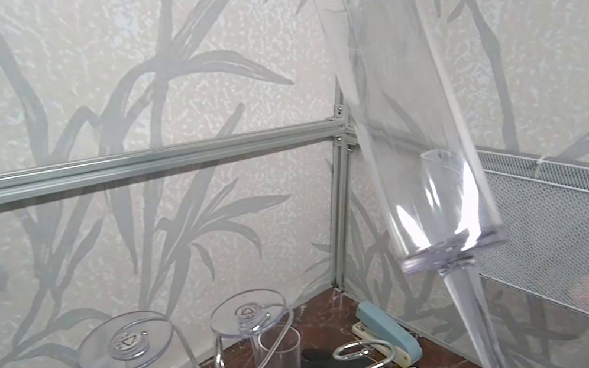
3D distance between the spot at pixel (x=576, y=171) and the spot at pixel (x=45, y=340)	84.9 cm
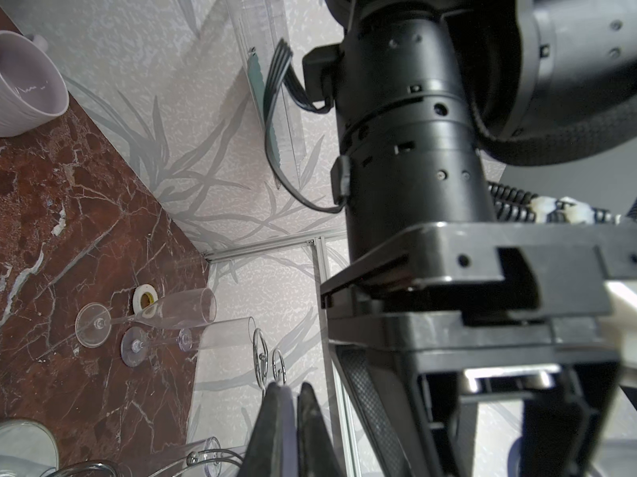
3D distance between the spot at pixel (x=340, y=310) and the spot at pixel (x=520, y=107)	10.8 cm
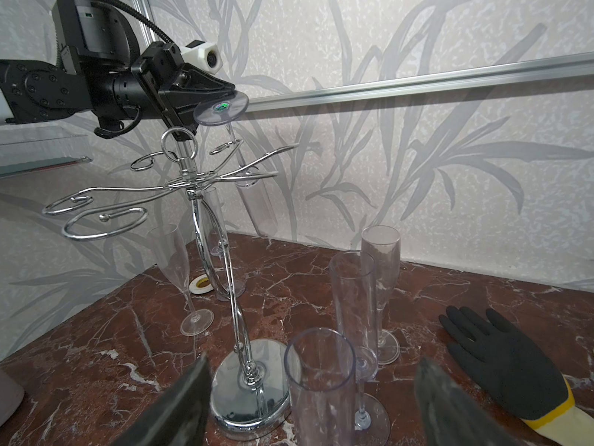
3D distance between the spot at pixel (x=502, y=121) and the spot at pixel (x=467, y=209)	17.9 cm
